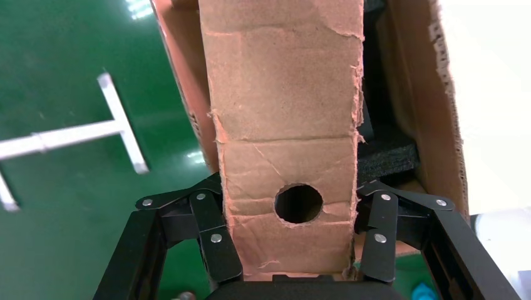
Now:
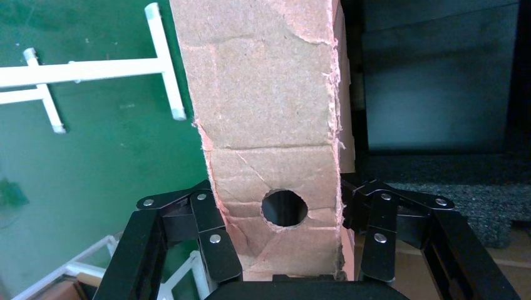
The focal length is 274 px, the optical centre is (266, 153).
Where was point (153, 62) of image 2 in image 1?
[111, 124]
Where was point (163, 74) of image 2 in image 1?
[122, 134]
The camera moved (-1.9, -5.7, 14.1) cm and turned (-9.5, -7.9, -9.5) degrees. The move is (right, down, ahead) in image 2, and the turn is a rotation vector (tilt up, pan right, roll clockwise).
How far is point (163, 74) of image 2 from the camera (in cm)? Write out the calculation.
Match in image 1: (122, 134)
Lens distortion: small
With the camera's turn undone = (122, 134) rotated by (9.5, 7.9, 9.5) degrees = (172, 70)
Parallax in x = 172 - 163 = 9 px, too small to triangulate
Depth by eye ≈ 124.8 cm
